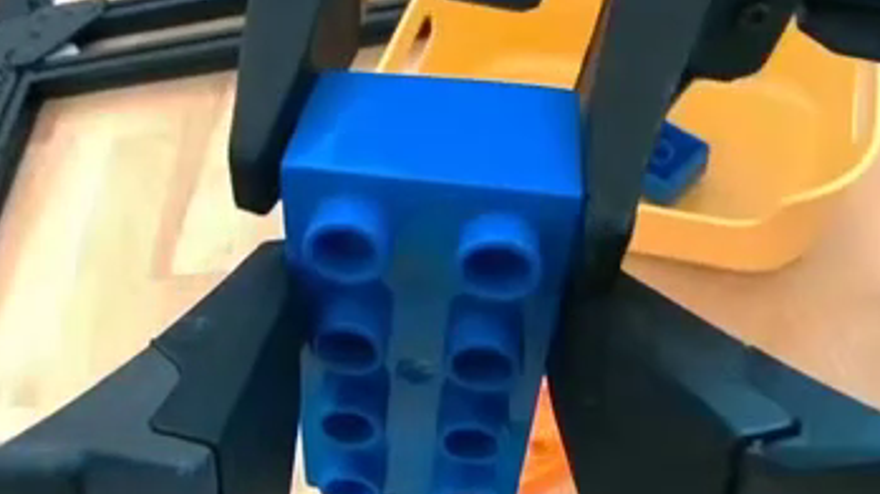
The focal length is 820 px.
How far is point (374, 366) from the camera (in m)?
0.097
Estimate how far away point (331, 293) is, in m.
0.096
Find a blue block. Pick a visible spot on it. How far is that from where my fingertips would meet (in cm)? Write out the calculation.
Where the fingertips would meet: at (420, 294), depth ≈ 11.0 cm
Blue block: at (412, 308), depth ≈ 9.6 cm
Ahead = object depth - fingertip depth = 9.6 - 11.0 = -1.4 cm
Right of the fingertips ≈ -0.2 cm
Down from the fingertips ≈ -0.1 cm
Distance = √(ahead² + right² + down²) = √((-1.4)² + (-0.2)² + (-0.1)²) = 1.4 cm
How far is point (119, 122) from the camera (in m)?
0.521
